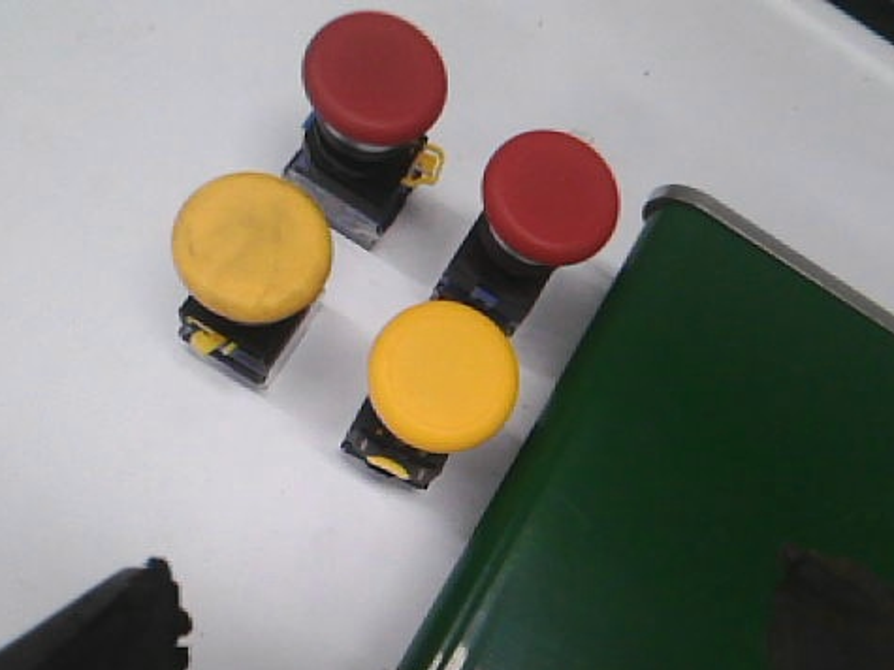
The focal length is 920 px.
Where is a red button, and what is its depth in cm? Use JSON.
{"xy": [552, 202], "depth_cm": 24.2}
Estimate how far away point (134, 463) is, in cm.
27.6
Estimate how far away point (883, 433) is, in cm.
25.8
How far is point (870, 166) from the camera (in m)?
0.362
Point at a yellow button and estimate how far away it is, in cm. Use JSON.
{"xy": [251, 234], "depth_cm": 22.3}
